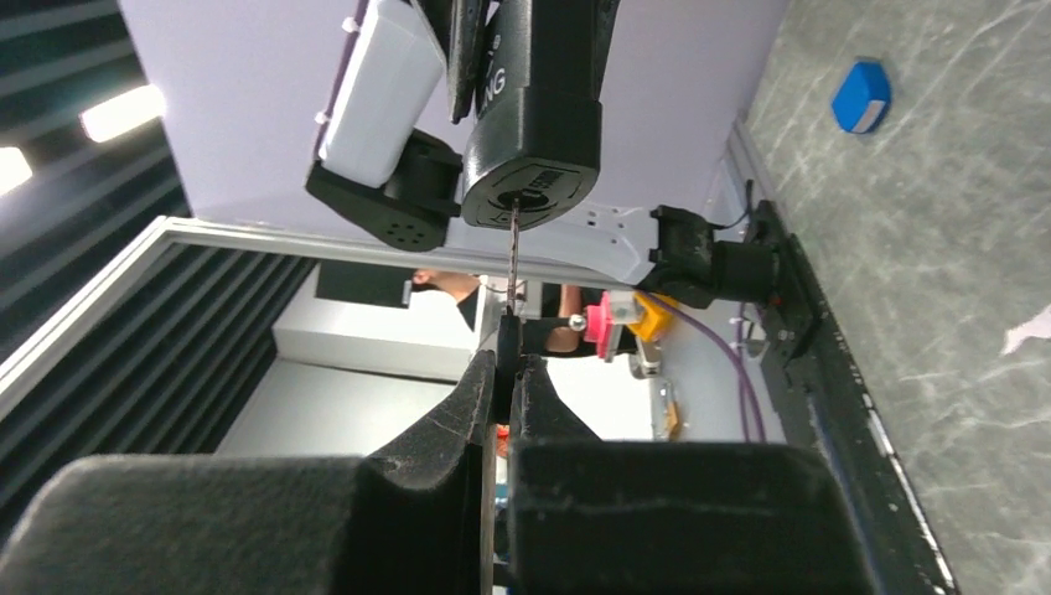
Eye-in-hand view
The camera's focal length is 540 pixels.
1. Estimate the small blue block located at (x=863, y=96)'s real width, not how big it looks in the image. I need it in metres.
~0.043 metres
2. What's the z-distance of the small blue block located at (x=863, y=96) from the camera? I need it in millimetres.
~412 millimetres
